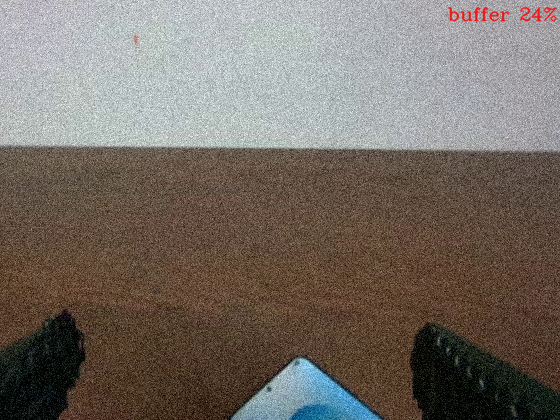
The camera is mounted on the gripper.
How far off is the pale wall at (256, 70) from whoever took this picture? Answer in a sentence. Its depth is about 55.5 cm.
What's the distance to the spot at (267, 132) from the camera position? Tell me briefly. 60.2 cm or so.
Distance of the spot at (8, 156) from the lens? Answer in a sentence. I'd say 56.1 cm.
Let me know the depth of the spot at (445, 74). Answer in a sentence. It's about 56.6 cm away.
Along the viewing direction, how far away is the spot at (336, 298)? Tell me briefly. 33.7 cm, roughly.
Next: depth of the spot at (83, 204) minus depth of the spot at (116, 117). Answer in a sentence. That's about -13.1 cm.
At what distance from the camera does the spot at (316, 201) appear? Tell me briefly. About 47.6 cm.
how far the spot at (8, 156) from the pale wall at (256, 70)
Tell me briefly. 41.1 cm or so.
